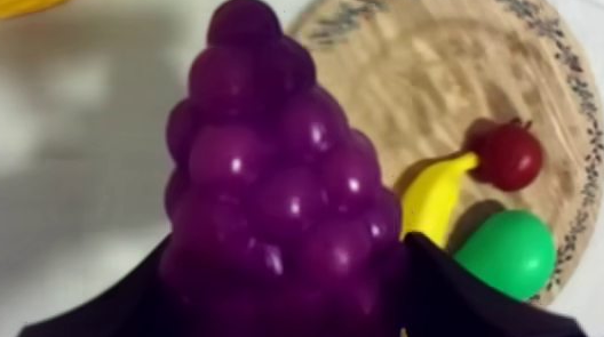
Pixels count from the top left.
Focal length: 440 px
Query: How much distance separates the camera from the point at (468, 168)? Measure in centimetres. Return JSON.
Result: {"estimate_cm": 31.6}
Query: How much distance separates the camera from the point at (578, 195)? Measure in centimetres. Return JSON.
Result: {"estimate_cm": 35.1}
Query: How much distance separates the camera from the point at (128, 136)? Measure in centimetres. Return JSON.
Result: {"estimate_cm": 27.2}
Query: How much distance separates the camera from the point at (294, 14)? Measure in centimetres. Return JSON.
Result: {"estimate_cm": 28.8}
